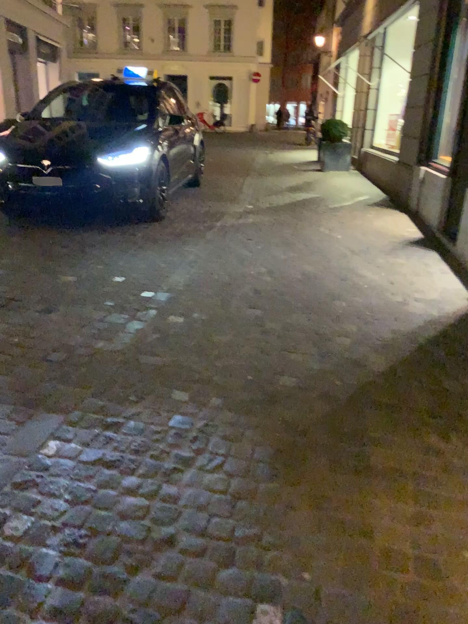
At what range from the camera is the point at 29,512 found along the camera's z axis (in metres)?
1.82

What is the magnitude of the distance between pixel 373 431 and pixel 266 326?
1246mm

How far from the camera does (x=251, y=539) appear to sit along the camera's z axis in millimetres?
1749

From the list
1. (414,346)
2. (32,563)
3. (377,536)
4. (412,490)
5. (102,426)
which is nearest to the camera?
(32,563)

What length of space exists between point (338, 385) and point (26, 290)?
96.5 inches

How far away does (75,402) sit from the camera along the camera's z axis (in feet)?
8.16

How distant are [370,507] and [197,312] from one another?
2.00 m

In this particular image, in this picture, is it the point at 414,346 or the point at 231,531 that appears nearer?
the point at 231,531

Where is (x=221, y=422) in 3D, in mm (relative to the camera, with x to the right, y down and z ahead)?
(-52, 539, 2391)

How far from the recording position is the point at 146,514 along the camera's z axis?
72.2 inches

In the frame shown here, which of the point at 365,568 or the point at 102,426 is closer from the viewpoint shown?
the point at 365,568

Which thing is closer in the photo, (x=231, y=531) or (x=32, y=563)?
(x=32, y=563)

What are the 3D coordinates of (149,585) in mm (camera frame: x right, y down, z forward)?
(-256, 848, 1565)

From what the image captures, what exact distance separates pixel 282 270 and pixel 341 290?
2.12 ft

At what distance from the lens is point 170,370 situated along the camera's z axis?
282 cm

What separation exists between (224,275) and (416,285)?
1605mm

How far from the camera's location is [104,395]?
2.56m

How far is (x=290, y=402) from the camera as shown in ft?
8.42

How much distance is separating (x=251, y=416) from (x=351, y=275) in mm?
2390

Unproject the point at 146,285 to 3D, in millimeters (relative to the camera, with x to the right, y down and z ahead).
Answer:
(-683, -157, 4066)

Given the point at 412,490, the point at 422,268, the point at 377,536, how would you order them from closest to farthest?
1. the point at 377,536
2. the point at 412,490
3. the point at 422,268

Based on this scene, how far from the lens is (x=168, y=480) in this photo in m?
2.01

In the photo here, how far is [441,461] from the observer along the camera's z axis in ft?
7.05
